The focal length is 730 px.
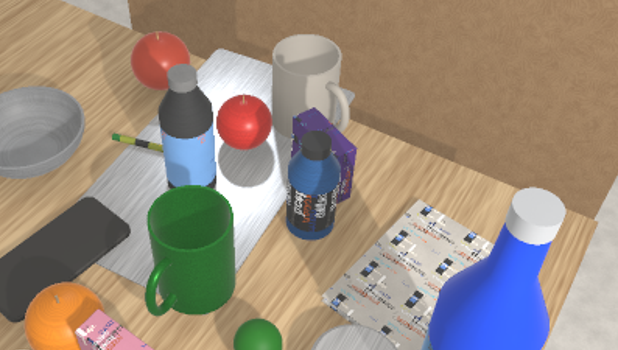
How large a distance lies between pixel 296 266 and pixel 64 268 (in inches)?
9.57

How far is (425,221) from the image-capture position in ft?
2.667

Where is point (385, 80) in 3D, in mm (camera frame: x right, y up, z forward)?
(128, 163, 1271)

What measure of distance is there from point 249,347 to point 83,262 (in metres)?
0.213

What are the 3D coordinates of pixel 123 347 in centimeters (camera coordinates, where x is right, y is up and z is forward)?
(-15.7, -14.6, 60.5)

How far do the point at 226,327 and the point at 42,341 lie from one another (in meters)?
0.177

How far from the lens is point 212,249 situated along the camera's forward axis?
2.151ft

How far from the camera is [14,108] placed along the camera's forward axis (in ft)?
2.878

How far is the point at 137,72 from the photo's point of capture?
910 mm

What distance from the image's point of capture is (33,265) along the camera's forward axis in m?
0.741

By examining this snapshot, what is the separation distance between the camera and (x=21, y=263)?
742mm

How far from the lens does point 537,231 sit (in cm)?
43.9

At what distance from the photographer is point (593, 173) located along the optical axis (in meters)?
1.182

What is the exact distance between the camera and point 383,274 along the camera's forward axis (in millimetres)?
762

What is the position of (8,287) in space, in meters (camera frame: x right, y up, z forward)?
(-0.308, -0.115, 0.722)
